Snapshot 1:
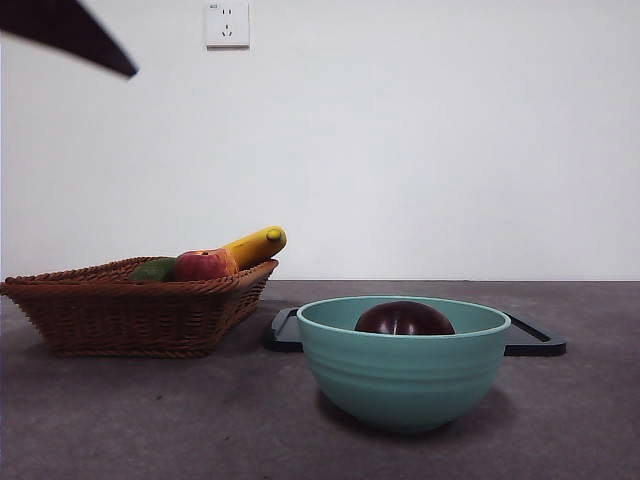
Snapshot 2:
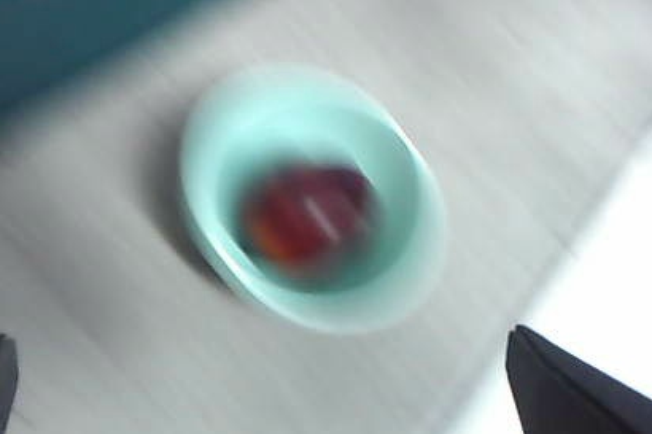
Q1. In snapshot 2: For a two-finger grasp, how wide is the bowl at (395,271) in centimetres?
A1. Probably around 16.3cm.

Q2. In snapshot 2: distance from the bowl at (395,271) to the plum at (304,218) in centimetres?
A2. Best guess: 5.4cm.

